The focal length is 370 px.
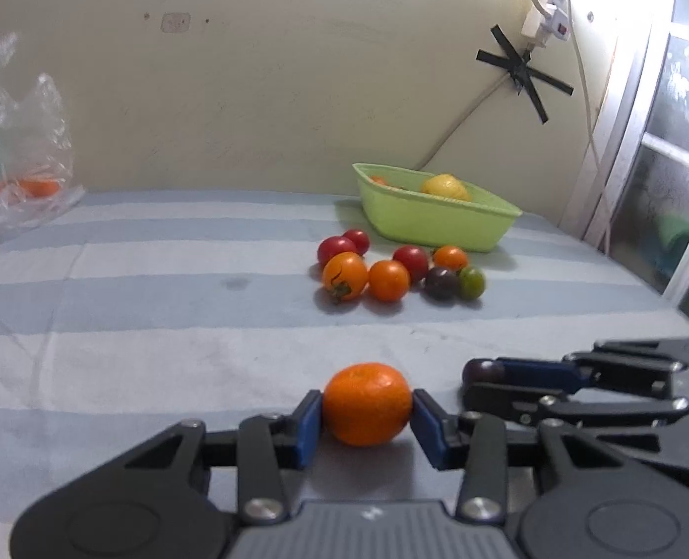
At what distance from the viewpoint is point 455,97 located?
1.675 feet

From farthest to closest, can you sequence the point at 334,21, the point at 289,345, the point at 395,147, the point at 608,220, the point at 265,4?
1. the point at 608,220
2. the point at 395,147
3. the point at 334,21
4. the point at 265,4
5. the point at 289,345

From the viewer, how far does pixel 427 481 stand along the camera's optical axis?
5.72 inches

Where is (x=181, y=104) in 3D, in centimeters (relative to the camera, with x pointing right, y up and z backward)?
(-20.8, 22.6, -40.1)

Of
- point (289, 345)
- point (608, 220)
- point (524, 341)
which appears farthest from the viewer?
point (608, 220)

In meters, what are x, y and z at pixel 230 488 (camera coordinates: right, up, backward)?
(-0.048, -0.082, -0.127)

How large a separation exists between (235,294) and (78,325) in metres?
0.11

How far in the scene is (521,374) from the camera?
0.610 feet

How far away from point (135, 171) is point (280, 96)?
0.701ft

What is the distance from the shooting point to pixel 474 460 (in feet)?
0.24

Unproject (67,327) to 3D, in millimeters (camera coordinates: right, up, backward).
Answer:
(-177, -25, -185)

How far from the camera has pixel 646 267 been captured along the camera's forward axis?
582 mm

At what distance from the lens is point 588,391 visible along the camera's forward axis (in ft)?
0.70

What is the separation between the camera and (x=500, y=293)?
1.048 feet

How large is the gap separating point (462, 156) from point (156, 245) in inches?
19.04

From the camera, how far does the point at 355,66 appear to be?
1.463ft

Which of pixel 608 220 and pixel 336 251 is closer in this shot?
pixel 336 251

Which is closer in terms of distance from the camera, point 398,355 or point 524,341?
point 398,355

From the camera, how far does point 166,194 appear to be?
1.390ft

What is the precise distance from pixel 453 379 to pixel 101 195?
1.497ft

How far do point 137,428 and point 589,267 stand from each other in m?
0.55

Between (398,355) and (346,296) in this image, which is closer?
(398,355)

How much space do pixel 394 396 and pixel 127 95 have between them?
0.47 metres
